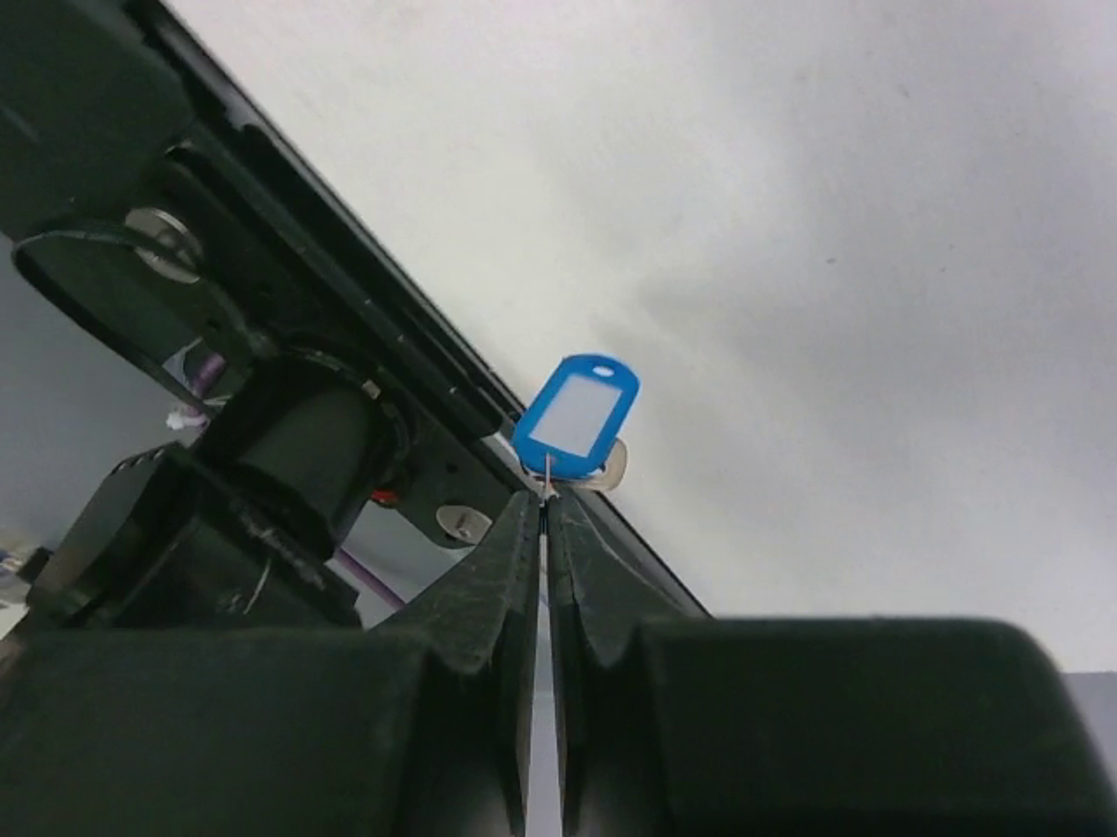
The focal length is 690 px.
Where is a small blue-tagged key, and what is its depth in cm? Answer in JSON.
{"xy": [571, 422], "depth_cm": 15.7}
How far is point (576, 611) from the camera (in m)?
0.081
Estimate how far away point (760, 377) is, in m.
0.212
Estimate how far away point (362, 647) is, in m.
0.033
